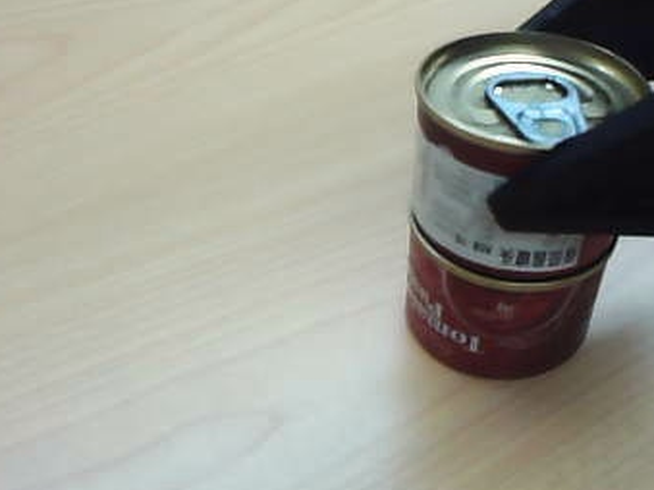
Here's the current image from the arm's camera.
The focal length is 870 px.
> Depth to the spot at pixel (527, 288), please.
8.2in
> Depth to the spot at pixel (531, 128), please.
7.5in
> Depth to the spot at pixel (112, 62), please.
14.0in
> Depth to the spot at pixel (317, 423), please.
8.8in
